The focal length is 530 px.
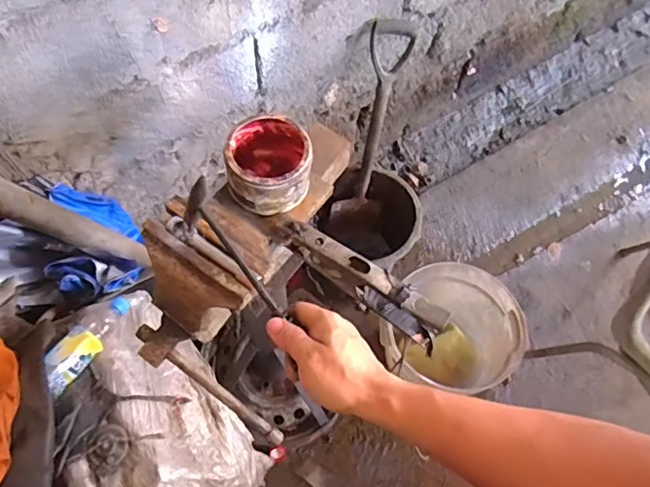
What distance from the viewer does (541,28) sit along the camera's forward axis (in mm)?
1916

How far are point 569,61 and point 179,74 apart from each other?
1.70 metres

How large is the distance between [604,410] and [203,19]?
4.764ft

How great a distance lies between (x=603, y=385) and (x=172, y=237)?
148.6 centimetres

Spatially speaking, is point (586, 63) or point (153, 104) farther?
point (586, 63)

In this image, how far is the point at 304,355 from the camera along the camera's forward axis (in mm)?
476

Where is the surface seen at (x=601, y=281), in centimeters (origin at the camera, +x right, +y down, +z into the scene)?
(85.1, 11.7, 170.9)

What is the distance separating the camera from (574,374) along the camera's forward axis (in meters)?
1.54

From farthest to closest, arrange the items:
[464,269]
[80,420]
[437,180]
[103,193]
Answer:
[437,180] → [464,269] → [103,193] → [80,420]

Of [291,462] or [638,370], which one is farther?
[291,462]

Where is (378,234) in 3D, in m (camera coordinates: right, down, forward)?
(0.175, -0.030, 1.774)

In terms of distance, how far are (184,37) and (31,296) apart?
62.9 centimetres

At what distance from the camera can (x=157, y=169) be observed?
4.163 ft

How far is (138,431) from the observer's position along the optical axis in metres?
0.87

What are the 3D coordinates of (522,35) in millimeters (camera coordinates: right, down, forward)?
(674, -715, 1872)

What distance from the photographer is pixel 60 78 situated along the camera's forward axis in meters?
0.90

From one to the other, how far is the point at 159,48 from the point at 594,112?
1602mm

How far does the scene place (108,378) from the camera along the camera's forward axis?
91.8 cm

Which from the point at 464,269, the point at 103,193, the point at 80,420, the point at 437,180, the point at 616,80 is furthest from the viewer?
the point at 616,80

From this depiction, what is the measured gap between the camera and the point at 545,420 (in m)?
0.41

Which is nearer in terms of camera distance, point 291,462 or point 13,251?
point 13,251

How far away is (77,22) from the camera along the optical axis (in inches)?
33.08

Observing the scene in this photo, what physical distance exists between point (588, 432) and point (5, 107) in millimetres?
965
